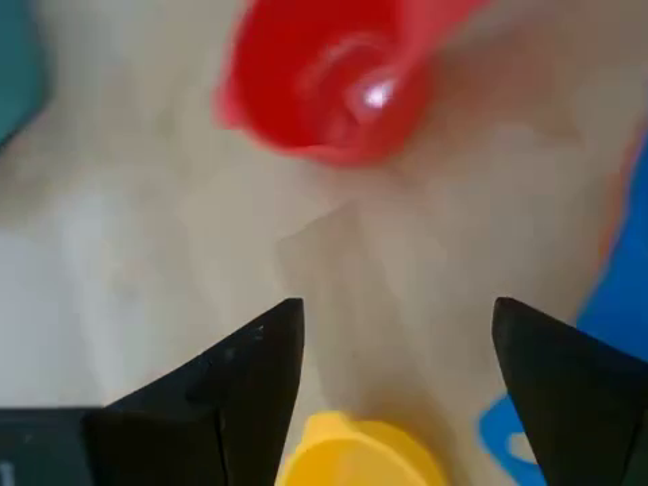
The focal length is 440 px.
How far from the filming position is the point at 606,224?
0.141 m

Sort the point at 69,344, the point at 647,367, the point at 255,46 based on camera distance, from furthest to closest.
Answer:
the point at 69,344, the point at 255,46, the point at 647,367

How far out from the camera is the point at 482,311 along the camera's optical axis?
0.525 feet

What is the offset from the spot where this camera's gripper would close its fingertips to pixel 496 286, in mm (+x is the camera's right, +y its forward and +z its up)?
(44, 50, 4)

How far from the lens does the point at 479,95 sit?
0.166 meters

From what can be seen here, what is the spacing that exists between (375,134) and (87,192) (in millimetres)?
201

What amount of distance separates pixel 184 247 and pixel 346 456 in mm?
133

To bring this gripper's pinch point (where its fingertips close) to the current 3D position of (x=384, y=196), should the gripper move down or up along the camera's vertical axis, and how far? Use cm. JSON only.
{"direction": "up", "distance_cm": 4.0}

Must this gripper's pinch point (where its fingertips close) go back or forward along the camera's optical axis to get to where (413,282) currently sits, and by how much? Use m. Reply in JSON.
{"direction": "forward", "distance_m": 0.066}

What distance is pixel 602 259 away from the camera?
0.463ft

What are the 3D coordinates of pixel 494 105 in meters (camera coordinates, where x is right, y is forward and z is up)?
(0.066, 0.163, 0.053)

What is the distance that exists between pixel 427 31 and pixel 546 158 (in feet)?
0.207

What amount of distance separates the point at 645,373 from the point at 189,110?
9.22 inches

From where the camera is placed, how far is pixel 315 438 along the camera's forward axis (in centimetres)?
15.3

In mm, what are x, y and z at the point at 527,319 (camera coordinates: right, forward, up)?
(42, 87, -16)

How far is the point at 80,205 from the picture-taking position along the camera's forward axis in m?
0.281

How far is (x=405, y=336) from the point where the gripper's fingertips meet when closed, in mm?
70

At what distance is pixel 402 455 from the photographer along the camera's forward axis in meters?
0.141

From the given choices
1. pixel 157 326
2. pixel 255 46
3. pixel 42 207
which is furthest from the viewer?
pixel 42 207

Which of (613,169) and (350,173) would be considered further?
(350,173)

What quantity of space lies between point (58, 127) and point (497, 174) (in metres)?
0.277

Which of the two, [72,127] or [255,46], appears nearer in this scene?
[255,46]

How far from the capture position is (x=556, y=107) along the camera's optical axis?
0.152m

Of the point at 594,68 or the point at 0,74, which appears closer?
the point at 594,68

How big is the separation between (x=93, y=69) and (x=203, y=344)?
0.188m

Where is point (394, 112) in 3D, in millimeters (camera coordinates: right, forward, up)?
(26, 157, 47)

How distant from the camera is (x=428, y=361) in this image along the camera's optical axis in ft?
0.553
